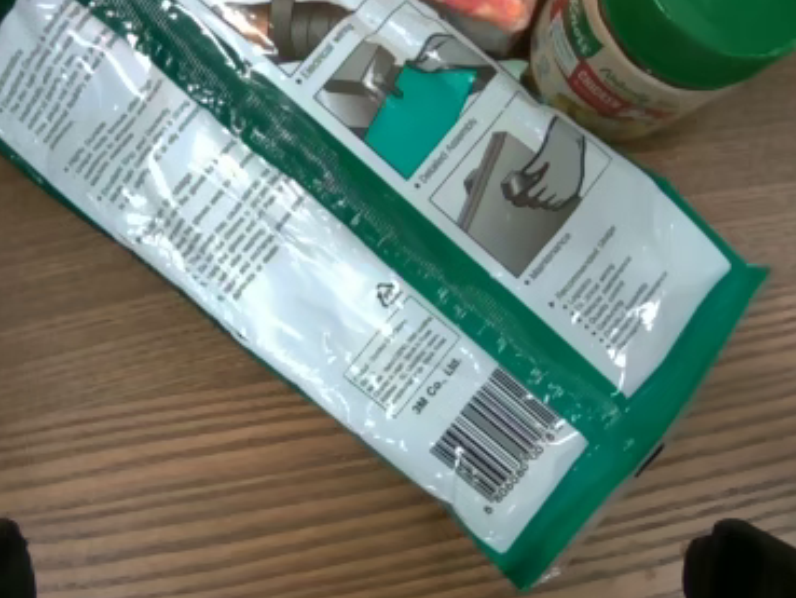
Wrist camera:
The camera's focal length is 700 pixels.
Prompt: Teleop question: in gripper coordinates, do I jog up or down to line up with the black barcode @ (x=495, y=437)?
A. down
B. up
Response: A. down

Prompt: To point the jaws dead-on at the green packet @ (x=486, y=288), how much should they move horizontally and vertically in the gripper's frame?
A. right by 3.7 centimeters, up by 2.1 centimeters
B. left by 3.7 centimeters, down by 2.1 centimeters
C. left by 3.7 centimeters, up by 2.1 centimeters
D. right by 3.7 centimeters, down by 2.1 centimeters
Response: D. right by 3.7 centimeters, down by 2.1 centimeters

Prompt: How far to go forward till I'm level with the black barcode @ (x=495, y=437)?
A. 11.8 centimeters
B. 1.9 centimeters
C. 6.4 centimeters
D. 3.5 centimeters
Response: A. 11.8 centimeters

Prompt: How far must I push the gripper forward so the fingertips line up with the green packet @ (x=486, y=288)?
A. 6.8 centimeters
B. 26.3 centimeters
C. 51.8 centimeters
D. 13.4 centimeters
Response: D. 13.4 centimeters

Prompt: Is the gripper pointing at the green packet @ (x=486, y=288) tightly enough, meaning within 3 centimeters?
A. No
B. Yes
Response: A. No

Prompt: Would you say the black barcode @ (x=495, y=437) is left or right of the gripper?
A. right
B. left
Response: A. right

